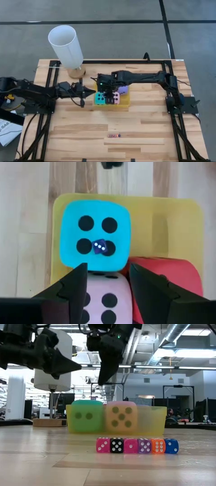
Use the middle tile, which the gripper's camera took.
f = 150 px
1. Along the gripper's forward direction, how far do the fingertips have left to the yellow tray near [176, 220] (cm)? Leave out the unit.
14.9
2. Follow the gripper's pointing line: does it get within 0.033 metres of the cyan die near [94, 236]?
yes
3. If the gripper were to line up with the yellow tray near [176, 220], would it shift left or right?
right
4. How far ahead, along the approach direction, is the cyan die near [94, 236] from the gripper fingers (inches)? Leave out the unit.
2.2
